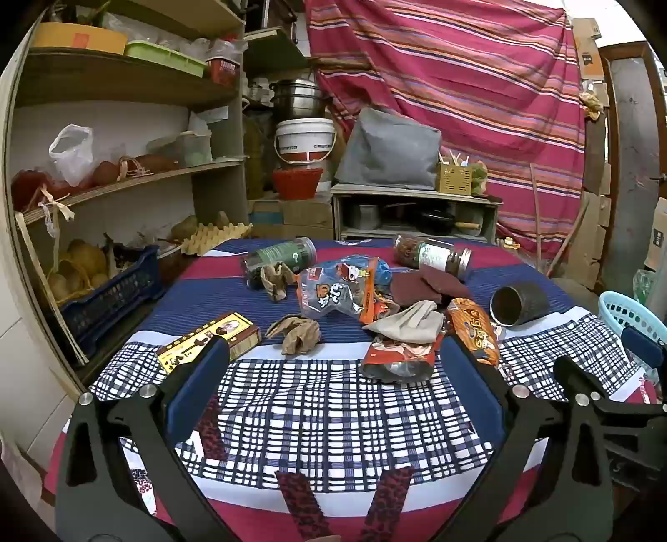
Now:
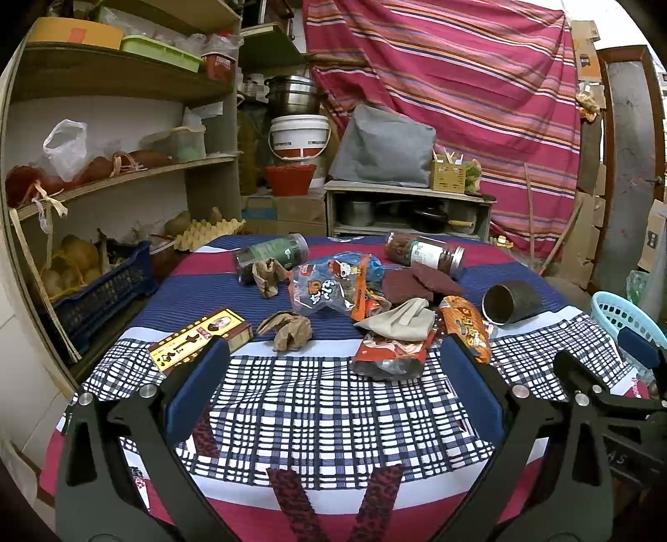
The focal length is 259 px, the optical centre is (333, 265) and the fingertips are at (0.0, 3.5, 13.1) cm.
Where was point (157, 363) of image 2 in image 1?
[165, 366]
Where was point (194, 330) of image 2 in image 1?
[202, 334]
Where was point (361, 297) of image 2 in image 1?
[369, 300]
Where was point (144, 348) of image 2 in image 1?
[152, 352]
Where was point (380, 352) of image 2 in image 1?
[389, 355]
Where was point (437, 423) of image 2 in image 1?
[446, 425]
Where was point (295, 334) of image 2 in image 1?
[303, 337]
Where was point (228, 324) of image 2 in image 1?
[236, 328]
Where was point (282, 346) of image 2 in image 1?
[291, 349]
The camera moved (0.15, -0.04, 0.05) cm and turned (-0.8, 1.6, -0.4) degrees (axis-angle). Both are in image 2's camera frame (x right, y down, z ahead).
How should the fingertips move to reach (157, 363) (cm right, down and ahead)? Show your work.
In image 1: (165, 366)
Lens distortion: too large to triangulate
Depth ~ 20.7 cm
Right of the camera ~ -18.2 cm
Down from the camera ~ 10.1 cm
Offset = (right, down, depth) - fingertips = (-18.2, 10.1, 20.7) - (0.0, 3.5, 13.1) = (-18.2, 6.6, 7.6) cm
Between the fingers? no
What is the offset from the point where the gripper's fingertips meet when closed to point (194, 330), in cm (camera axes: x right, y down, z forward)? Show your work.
In image 1: (202, 334)
Lens distortion: too large to triangulate
Depth ~ 26.2 cm
Right of the camera ~ -16.1 cm
Down from the camera ~ 7.5 cm
Offset = (right, down, depth) - fingertips = (-16.1, 7.5, 26.2) - (0.0, 3.5, 13.1) = (-16.1, 4.0, 13.1) cm
Between the fingers? no
